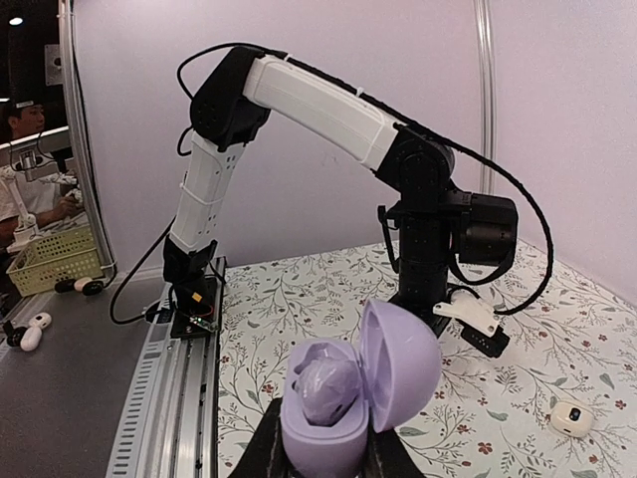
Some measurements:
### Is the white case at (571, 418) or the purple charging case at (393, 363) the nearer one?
The purple charging case

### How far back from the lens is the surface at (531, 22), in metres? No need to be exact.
0.57m

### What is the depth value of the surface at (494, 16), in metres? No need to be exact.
0.68m

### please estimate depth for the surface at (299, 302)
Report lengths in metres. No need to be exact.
0.60m

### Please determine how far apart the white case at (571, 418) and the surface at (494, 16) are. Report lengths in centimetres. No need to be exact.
90cm

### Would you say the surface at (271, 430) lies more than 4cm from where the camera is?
Yes

